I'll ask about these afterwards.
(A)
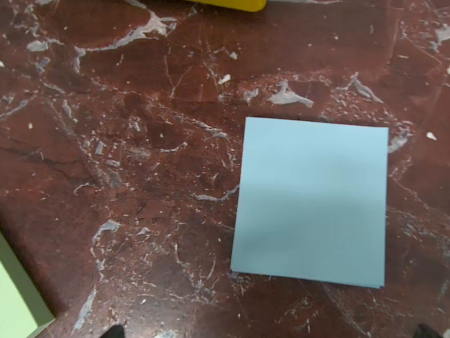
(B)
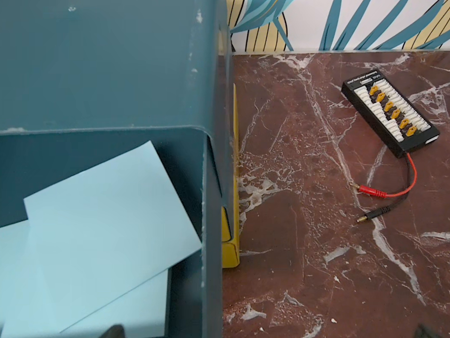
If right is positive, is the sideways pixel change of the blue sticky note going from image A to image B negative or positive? Negative
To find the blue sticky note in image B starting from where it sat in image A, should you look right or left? Left
